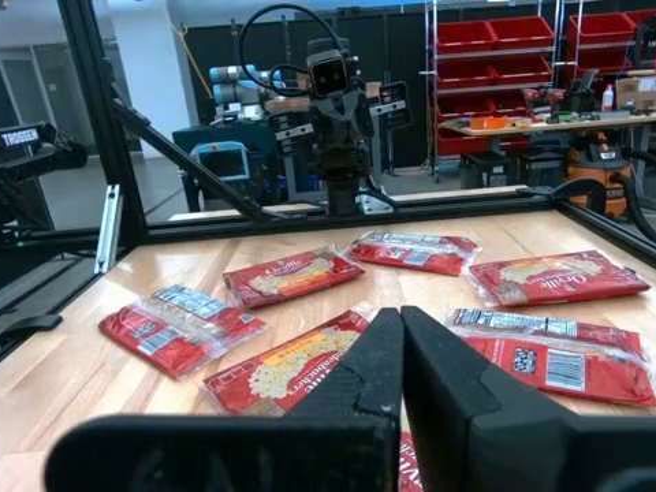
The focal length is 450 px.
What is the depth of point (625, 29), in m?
3.54
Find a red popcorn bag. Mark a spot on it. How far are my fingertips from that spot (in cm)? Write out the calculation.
Where the fingertips would meet: at (396, 324), depth: about 10.9 cm
Red popcorn bag: at (571, 278), depth: about 47.6 cm
Ahead = object depth - fingertip depth = 47.6 - 10.9 = 36.7 cm
Right of the fingertips: about 22.5 cm
Down from the fingertips: about 1.3 cm
Total distance = sqrt(ahead^2 + right^2 + down^2) = sqrt(36.7^2 + 22.5^2 + 1.3^2) = 43.1 cm
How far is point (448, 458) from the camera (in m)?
0.07
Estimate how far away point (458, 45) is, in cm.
353.5
